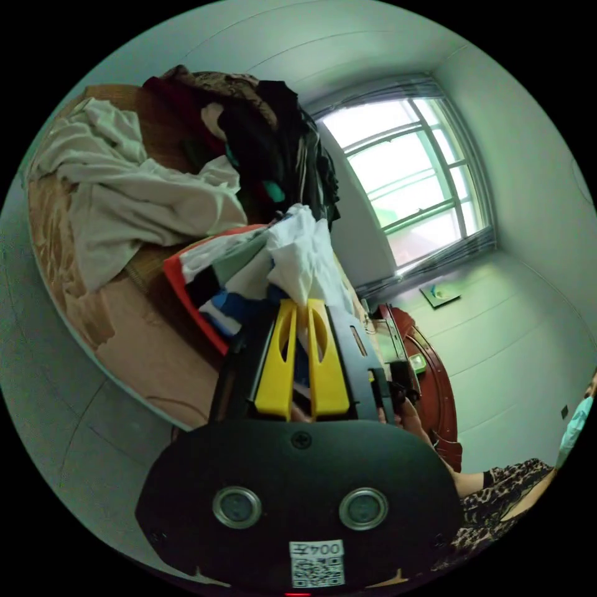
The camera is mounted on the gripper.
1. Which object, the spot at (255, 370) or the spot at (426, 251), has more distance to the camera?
The spot at (426, 251).
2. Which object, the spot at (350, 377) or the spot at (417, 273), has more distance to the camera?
The spot at (417, 273).
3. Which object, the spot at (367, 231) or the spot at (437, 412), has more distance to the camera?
The spot at (367, 231).
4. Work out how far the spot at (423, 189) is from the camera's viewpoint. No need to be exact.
Roughly 203 cm.
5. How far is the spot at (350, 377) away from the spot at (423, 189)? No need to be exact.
Roughly 331 cm.
